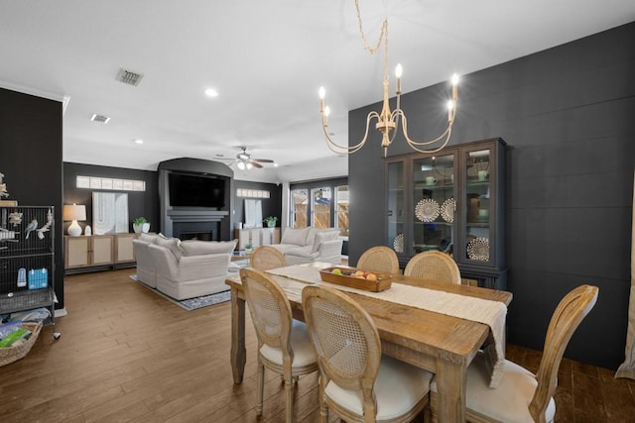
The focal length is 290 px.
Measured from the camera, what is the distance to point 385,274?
2.02 metres

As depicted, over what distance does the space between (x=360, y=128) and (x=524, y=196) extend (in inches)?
84.5

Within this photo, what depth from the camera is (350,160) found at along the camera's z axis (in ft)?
13.5

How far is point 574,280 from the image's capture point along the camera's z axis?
249 centimetres

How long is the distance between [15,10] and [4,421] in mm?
2793

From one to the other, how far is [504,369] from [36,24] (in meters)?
3.93

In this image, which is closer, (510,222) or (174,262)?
(510,222)

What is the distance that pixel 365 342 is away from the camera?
116 cm

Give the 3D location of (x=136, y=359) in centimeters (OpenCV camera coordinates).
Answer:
(-160, 130, 252)

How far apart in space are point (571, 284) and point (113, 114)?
5.97 m

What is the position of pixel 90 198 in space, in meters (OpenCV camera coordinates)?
(-5.20, -0.30, 6.54)

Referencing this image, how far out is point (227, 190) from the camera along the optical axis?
8656mm

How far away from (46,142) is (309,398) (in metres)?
4.10

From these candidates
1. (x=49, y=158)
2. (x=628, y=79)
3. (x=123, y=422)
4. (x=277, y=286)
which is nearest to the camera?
(x=277, y=286)

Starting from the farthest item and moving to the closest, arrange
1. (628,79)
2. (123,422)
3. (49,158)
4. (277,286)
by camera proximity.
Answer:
(49,158), (628,79), (123,422), (277,286)

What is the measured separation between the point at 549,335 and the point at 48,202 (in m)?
4.85

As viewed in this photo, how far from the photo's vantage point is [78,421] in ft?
5.78

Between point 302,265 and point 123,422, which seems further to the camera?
point 302,265

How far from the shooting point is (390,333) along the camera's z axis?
1.24 metres

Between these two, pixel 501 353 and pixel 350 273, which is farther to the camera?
pixel 350 273

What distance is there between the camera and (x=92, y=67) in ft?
9.54

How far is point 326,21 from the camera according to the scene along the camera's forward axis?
2.22 metres

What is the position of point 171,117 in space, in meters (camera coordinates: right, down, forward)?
(-2.27, -1.46, 4.43)
